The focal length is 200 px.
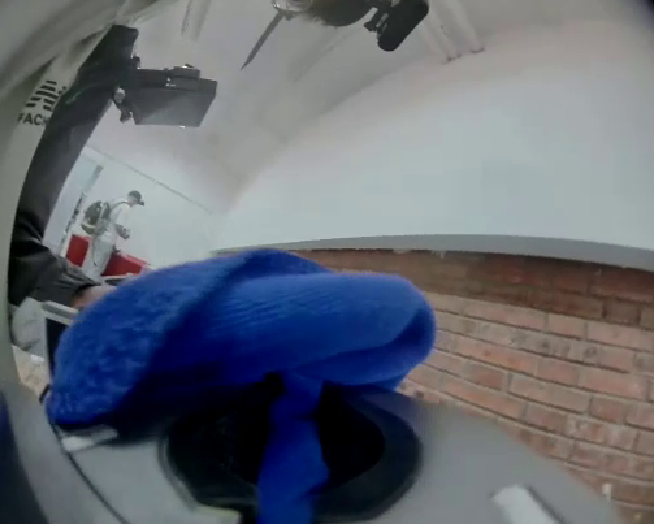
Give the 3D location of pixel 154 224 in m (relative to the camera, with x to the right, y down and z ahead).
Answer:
(-2.876, -0.700, 2.554)

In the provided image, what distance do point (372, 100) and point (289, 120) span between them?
1.44 meters

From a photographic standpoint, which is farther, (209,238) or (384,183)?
(209,238)

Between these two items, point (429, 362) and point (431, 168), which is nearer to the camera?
point (429, 362)

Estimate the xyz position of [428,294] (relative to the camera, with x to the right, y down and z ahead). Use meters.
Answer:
(0.347, 0.106, 0.636)

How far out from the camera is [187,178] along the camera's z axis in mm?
2922

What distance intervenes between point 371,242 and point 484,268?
0.41 m

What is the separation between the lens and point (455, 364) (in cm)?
48.1

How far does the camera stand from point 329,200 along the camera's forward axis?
40.95 inches

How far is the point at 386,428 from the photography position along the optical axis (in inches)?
2.06

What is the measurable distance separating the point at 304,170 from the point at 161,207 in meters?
2.90

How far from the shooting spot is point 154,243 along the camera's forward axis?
8.342ft

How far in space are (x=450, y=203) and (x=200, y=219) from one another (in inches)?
146.10

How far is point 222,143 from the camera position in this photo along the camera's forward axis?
287.6cm

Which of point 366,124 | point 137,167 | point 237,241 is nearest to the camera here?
point 366,124

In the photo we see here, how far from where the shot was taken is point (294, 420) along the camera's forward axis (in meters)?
0.08

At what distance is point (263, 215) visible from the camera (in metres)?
1.74

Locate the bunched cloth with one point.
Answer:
(247, 324)
